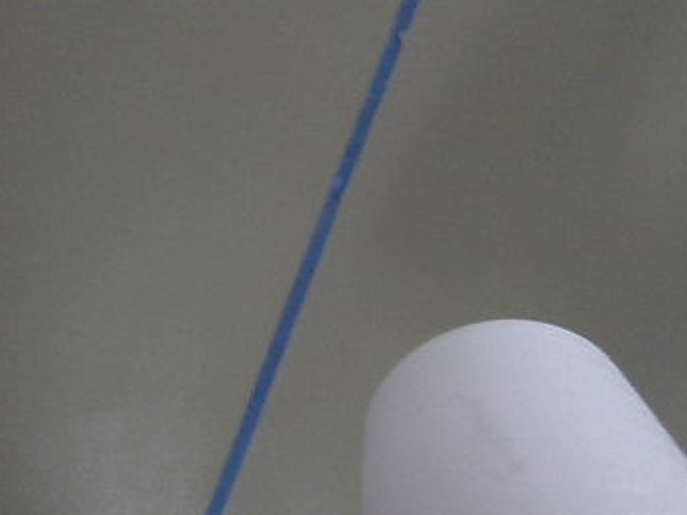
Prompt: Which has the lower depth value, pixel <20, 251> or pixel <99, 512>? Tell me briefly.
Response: Depth-wise, of pixel <20, 251> and pixel <99, 512>, the nearer is pixel <20, 251>.

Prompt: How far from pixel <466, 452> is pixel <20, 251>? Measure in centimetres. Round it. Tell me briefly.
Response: The distance of pixel <20, 251> from pixel <466, 452> is about 31 cm.

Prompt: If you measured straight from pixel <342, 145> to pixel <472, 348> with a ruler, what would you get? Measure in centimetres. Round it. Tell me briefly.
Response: The distance separating pixel <342, 145> and pixel <472, 348> is roughly 31 cm.

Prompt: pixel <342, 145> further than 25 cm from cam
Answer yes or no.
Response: yes

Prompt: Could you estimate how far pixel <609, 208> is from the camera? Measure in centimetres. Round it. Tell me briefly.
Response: The range from the camera to pixel <609, 208> is 57 cm.

